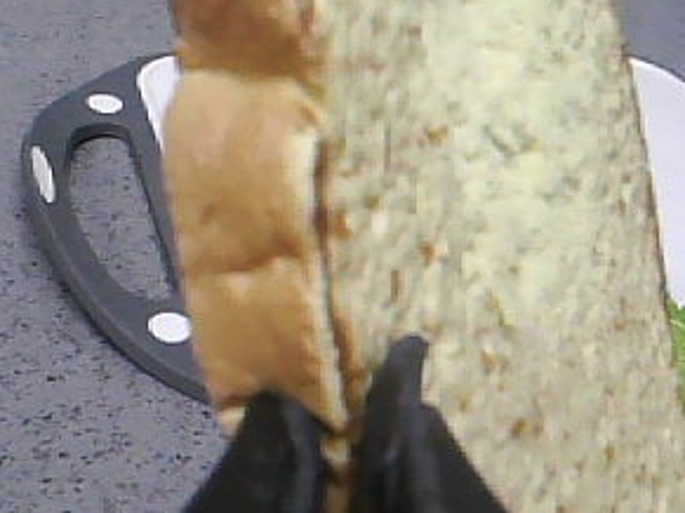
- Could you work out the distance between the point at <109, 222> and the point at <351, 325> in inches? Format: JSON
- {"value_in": 13.9}
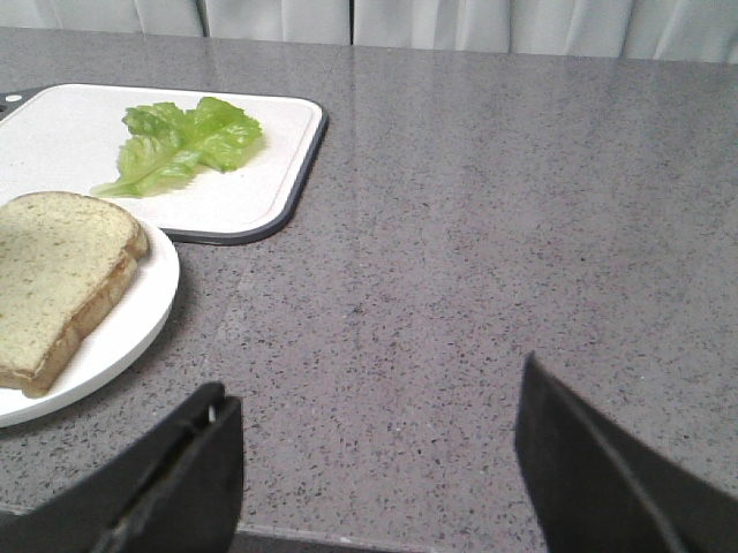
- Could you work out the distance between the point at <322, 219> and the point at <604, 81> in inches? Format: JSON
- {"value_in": 16.3}
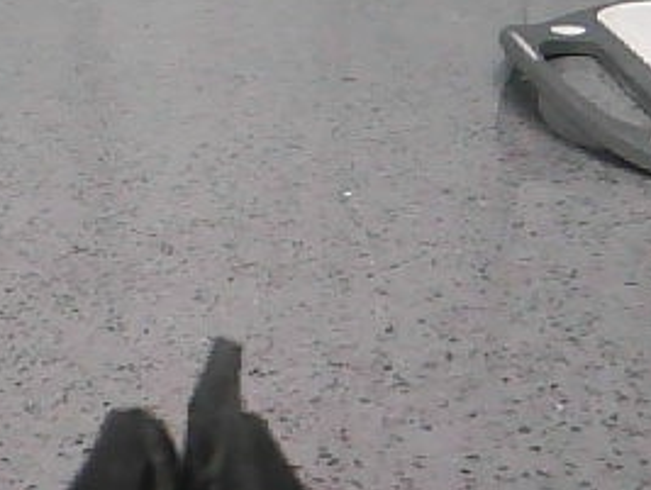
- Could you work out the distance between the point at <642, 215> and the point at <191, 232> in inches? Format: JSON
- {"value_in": 5.6}
